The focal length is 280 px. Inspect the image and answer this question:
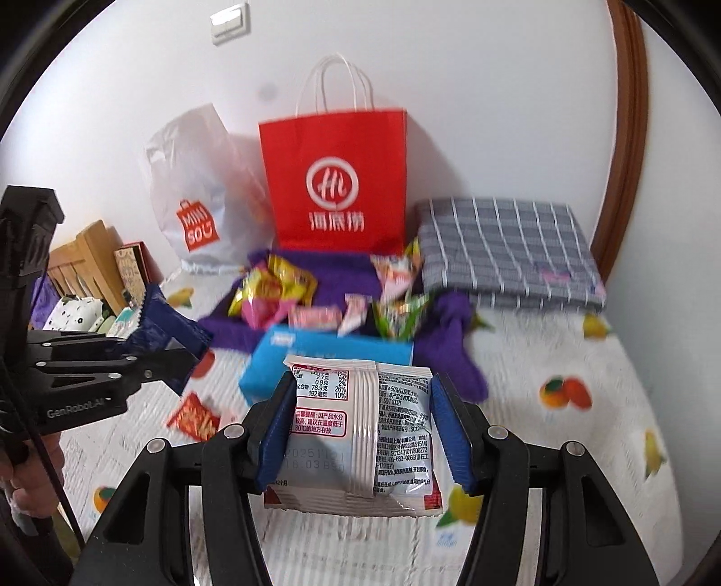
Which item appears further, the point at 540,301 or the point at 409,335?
the point at 540,301

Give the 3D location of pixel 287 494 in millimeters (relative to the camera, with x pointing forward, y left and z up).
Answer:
(80, 28, -67)

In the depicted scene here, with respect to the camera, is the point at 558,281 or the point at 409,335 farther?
the point at 558,281

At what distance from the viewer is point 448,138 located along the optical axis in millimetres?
423

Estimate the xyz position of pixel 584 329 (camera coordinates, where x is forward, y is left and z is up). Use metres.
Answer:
(0.341, -0.344, -0.035)

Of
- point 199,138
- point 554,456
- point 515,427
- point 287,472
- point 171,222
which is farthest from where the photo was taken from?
point 171,222

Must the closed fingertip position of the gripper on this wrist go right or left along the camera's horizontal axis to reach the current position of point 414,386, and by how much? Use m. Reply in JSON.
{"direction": "right", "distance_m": 0.018}

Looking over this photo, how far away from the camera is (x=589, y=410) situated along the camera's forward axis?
0.771 feet

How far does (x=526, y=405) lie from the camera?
0.26 m

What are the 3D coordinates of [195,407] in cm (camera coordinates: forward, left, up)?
(24.4, 18.4, -10.8)

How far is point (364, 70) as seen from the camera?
1.162 feet

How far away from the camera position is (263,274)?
367 millimetres

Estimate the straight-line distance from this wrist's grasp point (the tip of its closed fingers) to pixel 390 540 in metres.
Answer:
0.16

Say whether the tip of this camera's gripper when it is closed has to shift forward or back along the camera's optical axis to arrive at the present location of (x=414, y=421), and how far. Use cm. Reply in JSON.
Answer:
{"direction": "back", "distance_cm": 3.2}

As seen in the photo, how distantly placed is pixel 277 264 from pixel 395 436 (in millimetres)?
352

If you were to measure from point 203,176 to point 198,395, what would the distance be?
34.0 cm

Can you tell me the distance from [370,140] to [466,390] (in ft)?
1.16

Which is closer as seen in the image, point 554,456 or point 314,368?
point 554,456

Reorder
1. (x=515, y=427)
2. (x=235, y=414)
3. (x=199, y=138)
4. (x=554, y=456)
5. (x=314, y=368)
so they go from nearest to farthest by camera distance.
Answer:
1. (x=554, y=456)
2. (x=314, y=368)
3. (x=515, y=427)
4. (x=235, y=414)
5. (x=199, y=138)

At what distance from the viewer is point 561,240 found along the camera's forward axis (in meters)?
0.42

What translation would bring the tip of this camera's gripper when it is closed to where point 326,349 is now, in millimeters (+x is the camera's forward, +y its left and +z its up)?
(133, 39, -4)

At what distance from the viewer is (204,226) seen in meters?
0.44

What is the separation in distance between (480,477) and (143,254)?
0.99m

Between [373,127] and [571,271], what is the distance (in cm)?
40.2

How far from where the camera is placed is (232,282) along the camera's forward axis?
471 millimetres

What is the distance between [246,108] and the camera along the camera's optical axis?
40.8cm

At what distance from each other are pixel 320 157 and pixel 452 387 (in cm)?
38.9
